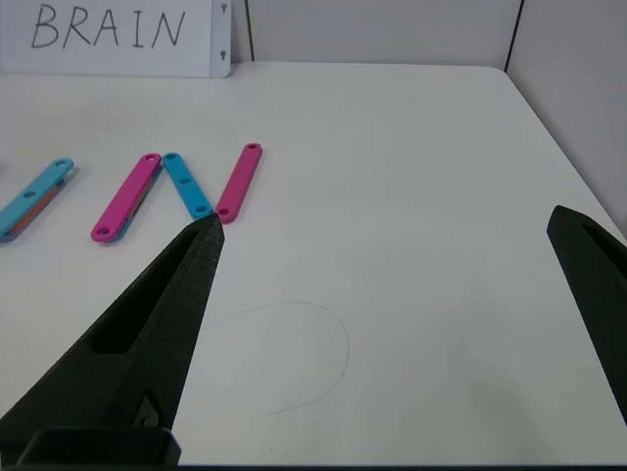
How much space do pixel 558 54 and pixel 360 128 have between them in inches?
9.92

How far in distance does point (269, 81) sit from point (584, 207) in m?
0.44

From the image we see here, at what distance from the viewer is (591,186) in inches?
15.86

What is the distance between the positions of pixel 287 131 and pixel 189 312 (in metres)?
0.42

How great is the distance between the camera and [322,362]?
260mm

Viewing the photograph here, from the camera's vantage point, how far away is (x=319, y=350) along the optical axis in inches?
10.52

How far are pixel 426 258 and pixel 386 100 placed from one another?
30.2cm

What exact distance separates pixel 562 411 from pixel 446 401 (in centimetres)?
6.4

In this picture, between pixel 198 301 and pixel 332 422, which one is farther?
pixel 332 422

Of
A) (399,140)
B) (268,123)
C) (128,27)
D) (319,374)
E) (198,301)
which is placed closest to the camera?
(198,301)

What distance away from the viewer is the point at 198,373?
260 millimetres

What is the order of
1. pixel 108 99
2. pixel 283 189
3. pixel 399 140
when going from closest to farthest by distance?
pixel 283 189, pixel 399 140, pixel 108 99

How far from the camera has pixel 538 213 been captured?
1.187 ft

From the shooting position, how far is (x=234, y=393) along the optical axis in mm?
249

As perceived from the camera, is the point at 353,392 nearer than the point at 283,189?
Yes

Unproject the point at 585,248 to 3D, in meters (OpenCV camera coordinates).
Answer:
(0.067, 0.003, 0.099)

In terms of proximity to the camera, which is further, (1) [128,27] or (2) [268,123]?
(1) [128,27]

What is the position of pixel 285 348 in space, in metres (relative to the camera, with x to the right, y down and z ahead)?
(-0.017, 0.071, 0.269)

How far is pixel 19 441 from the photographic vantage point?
6.7 centimetres

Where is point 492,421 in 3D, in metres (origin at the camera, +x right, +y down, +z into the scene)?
(0.098, 0.102, 0.223)

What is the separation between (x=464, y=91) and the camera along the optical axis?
0.57 meters

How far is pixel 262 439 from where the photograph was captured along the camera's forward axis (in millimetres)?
227

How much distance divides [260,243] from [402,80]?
15.12 inches
